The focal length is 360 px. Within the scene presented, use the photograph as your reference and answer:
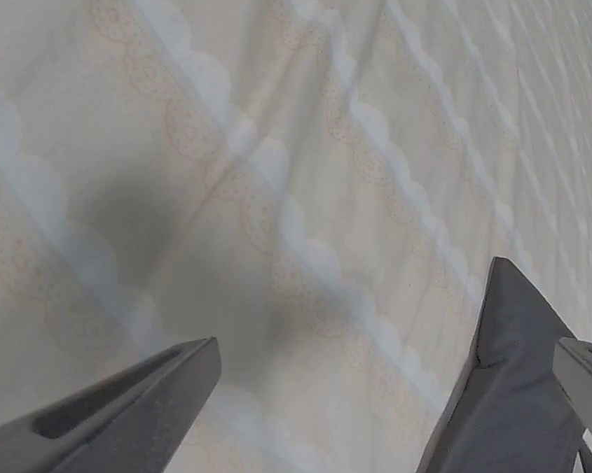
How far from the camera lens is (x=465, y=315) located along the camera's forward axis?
0.768ft

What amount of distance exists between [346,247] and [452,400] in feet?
0.456

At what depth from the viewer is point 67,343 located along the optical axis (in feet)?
0.392

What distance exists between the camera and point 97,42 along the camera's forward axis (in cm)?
11.9

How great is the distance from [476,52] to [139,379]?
314 mm

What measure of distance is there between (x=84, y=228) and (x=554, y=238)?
15.72 inches

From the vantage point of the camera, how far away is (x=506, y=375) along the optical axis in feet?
0.705

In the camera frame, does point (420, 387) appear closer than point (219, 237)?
No

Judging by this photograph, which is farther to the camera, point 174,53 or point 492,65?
point 492,65

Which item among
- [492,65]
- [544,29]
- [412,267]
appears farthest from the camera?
[544,29]

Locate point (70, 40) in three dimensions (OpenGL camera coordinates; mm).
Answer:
(-86, 66, -114)

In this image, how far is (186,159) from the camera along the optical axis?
14.0cm

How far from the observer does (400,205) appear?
20.1cm

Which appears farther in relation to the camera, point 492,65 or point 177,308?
point 492,65

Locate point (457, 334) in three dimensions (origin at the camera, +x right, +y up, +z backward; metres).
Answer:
(0.105, -0.070, -0.229)

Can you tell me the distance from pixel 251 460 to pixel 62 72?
167 mm

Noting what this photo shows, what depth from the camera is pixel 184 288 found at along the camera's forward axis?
0.140m

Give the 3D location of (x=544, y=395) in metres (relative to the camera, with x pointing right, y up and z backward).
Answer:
(0.191, -0.139, -0.243)

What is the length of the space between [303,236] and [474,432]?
0.583 feet

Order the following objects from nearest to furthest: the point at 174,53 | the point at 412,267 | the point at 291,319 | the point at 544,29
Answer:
the point at 174,53 < the point at 291,319 < the point at 412,267 < the point at 544,29

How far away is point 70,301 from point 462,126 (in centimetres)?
25.1

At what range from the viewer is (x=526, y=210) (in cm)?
28.8

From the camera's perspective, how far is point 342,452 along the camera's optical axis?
174 mm
